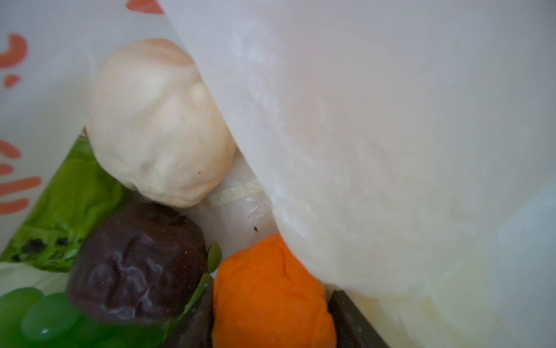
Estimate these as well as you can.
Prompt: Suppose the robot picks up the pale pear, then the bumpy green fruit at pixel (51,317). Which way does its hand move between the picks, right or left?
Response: left

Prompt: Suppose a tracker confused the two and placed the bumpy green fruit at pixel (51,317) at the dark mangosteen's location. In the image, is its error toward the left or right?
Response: right

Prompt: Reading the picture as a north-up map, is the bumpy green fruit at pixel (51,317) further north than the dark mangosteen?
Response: no

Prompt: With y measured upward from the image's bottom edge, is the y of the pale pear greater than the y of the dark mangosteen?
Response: yes

